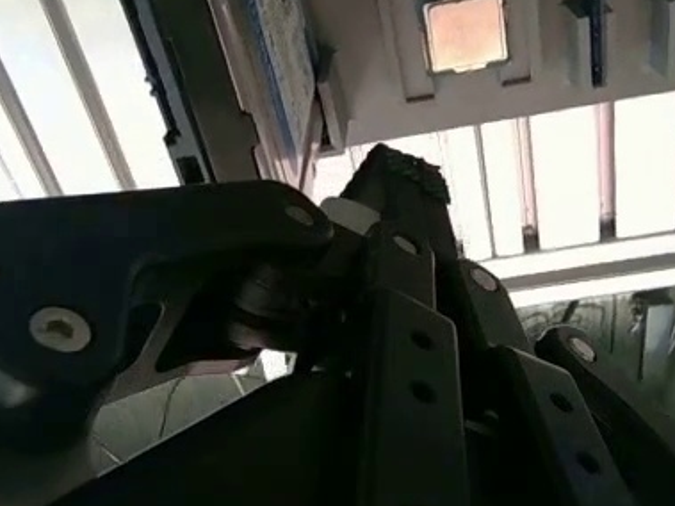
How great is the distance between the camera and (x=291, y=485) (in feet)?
0.240

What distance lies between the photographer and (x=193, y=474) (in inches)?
2.71

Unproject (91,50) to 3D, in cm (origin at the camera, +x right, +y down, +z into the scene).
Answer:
(-11.4, -9.4, 32.7)

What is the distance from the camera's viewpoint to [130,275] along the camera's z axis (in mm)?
84

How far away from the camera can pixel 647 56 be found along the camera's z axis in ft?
0.997

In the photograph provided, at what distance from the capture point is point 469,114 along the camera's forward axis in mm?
324

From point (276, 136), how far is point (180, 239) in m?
0.110

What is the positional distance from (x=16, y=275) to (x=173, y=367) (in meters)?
0.032

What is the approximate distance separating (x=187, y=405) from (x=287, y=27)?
145.6 centimetres

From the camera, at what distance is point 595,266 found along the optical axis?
15.02 inches

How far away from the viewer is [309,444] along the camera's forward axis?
0.259 ft

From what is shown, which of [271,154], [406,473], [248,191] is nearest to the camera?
[406,473]

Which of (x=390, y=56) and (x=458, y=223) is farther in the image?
(x=458, y=223)

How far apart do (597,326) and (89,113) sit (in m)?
1.293

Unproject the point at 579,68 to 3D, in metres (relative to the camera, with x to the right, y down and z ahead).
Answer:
(0.101, -0.077, 0.291)

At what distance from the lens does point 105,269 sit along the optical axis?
0.083 m

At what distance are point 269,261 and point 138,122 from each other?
0.865 ft

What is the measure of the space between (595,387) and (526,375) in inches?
0.83

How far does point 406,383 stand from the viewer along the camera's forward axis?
0.274 ft

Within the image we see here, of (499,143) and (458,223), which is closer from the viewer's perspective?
(499,143)

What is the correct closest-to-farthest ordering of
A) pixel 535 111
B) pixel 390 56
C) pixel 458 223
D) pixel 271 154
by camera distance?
1. pixel 271 154
2. pixel 390 56
3. pixel 535 111
4. pixel 458 223

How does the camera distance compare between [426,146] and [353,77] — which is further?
[426,146]

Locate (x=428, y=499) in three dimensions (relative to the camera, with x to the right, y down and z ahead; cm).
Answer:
(0.9, 2.4, 7.0)
